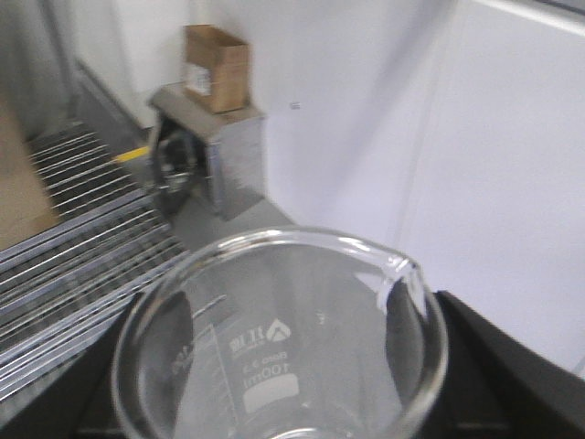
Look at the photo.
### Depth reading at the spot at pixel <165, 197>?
153.4 cm.

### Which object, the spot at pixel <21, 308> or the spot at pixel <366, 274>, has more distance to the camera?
The spot at pixel <21, 308>.

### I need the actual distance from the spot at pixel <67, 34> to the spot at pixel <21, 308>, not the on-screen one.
95.6 cm.

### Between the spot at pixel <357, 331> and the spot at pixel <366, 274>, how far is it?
1.5 cm.

